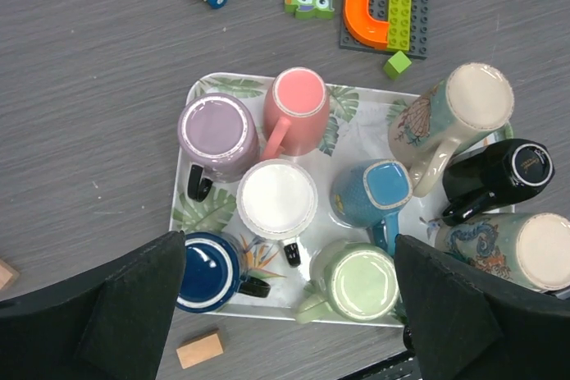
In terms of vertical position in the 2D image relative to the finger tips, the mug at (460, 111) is further up.
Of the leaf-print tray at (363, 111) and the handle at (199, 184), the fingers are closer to the handle.
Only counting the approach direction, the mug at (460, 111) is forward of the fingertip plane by 208 millimetres.
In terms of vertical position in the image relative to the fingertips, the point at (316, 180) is further up.
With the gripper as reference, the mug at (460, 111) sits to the right.
